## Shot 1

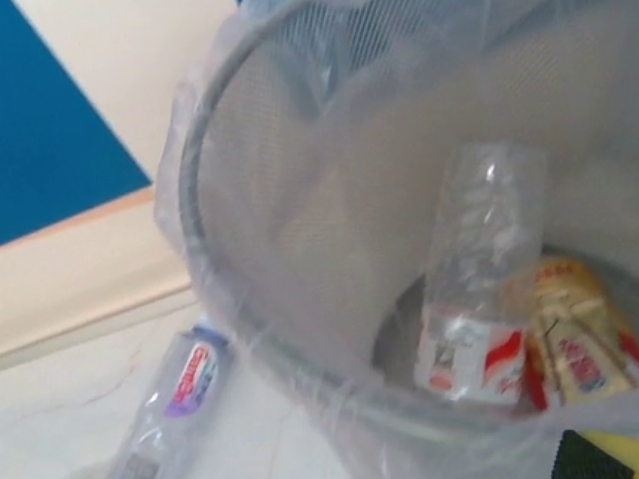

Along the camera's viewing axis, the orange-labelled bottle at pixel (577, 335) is 37.9 cm out.
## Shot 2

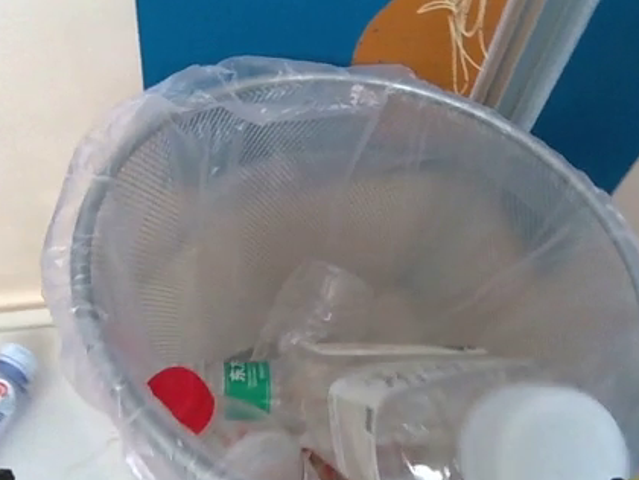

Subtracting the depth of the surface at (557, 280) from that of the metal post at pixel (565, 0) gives 7.7 cm.
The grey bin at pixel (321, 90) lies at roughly 34.8 cm from the camera.
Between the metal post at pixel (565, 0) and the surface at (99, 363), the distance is 37.0 cm.
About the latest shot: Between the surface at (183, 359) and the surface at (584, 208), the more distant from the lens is the surface at (183, 359).
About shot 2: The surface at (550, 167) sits 32.9 cm from the camera.
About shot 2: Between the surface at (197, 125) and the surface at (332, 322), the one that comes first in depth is the surface at (197, 125).
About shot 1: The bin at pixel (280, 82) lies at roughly 29.4 cm from the camera.
